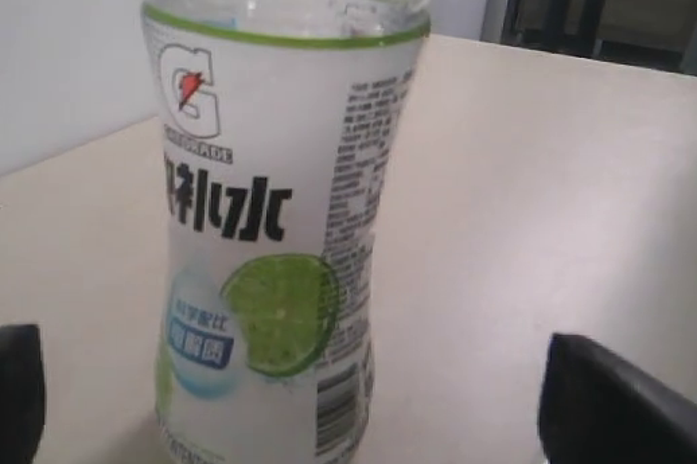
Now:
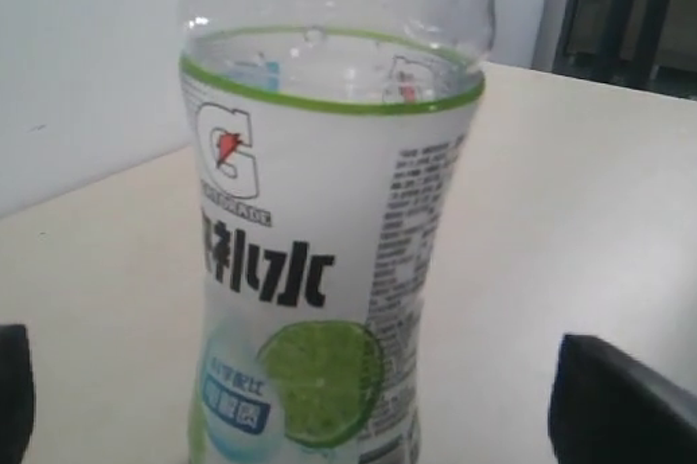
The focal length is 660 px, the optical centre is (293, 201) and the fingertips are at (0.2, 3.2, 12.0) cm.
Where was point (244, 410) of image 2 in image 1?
[209, 347]
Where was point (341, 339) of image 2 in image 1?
[299, 271]
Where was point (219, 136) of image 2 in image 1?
[182, 77]
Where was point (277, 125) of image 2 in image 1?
[238, 62]
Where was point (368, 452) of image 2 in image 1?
[325, 379]
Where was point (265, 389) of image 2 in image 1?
[229, 324]
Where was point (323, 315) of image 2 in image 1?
[282, 248]
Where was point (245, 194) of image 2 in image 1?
[207, 133]
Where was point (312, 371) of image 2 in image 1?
[273, 304]
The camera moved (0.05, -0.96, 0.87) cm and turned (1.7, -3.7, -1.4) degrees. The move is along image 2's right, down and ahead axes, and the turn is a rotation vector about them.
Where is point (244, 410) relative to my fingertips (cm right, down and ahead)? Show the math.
Match in image 1: (209, 347)
Lens distortion: small
Corrected for the turn = (209, 347) rotated by (-1.7, 3.7, 1.4) degrees = (248, 365)
Shift in y = 365 - 410 = -45 px
Pixels from centre = 365 - 201 = 164 px
Depth = (focal length * move down - pixels from centre * move ahead) / shift = (660 * (-0.96) - 164 * 0.87) / (-45) = (-633.6 - 142.68) / (-45) = -776.28 / (-45) = 17.3 cm
Right of the camera = (x - centre x) * depth / focal length = (244 - 293) * 17.3 / 660 = -1.3 cm
Down from the camera = (y - centre y) * depth / focal length = (410 - 201) * 17.3 / 660 = 5.5 cm
From the fingertips = (right, down, depth) - fingertips = (-1.3, 5.5, 17.3) - (0.2, 3.2, 12.0) = (-1.5, 2.3, 5.3) cm
Between the fingers? no
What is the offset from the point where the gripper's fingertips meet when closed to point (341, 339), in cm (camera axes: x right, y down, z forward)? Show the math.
Match in image 1: (299, 271)
Lens distortion: small
Corrected for the turn = (299, 271) rotated by (-1.7, 3.7, 1.4) degrees = (340, 292)
Shift in y = 292 - 339 = -47 px
Pixels from centre = 292 - 201 = 91 px
Depth = (focal length * move down - pixels from centre * move ahead) / shift = (660 * (-0.96) - 91 * 0.87) / (-47) = (-633.6 - 79.17) / (-47) = -712.77 / (-47) = 15.2 cm
Right of the camera = (x - centre x) * depth / focal length = (341 - 293) * 15.2 / 660 = 1.1 cm
Down from the camera = (y - centre y) * depth / focal length = (339 - 201) * 15.2 / 660 = 3.2 cm
From the fingertips = (right, down, depth) - fingertips = (1.1, 3.2, 15.2) - (0.2, 3.2, 12.0) = (0.9, 0.0, 3.2) cm
Between the fingers? no
